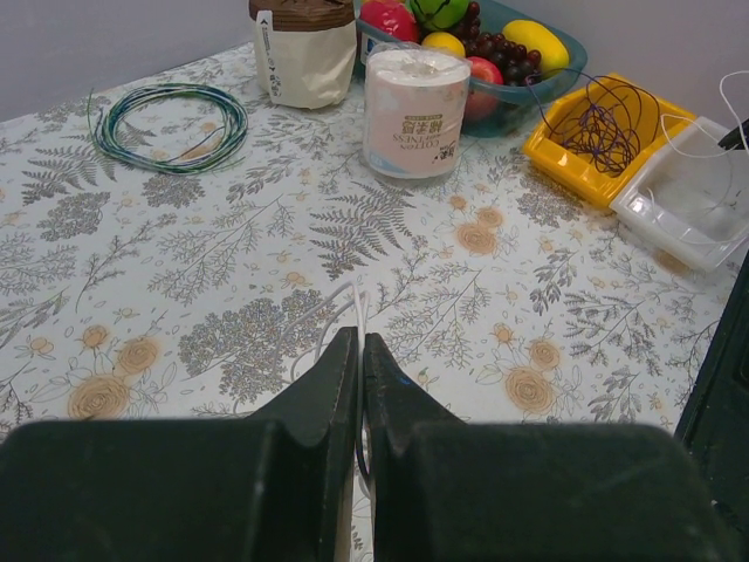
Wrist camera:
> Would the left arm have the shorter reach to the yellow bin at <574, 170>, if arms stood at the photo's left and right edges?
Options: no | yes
no
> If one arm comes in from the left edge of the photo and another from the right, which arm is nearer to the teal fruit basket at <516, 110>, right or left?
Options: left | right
right
